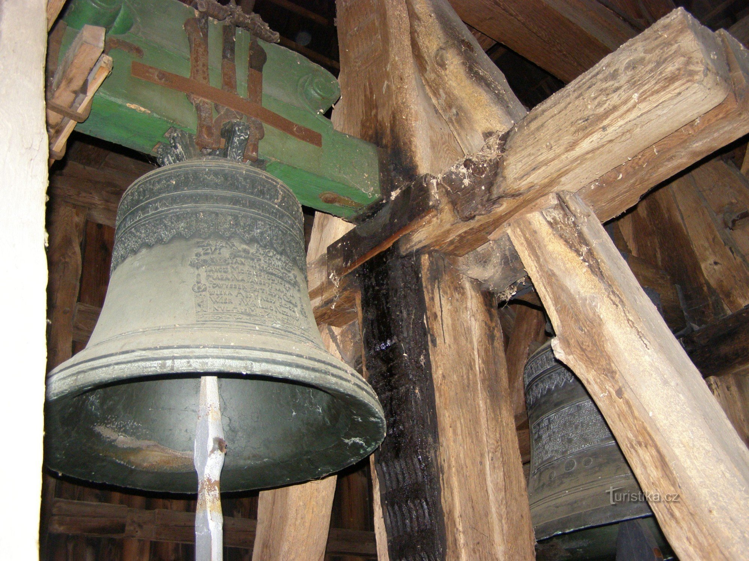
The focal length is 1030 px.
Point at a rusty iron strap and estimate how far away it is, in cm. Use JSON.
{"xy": [224, 101], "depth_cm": 316.7}
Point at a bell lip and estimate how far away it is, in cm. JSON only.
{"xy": [233, 366], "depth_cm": 254.2}
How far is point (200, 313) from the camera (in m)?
2.713
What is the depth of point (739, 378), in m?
4.291
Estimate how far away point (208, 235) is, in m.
2.868
